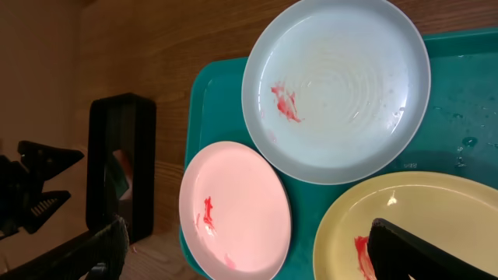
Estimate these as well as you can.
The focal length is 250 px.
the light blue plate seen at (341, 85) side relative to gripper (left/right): right
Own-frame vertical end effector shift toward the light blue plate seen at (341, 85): up
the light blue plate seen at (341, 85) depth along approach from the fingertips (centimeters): 18.2
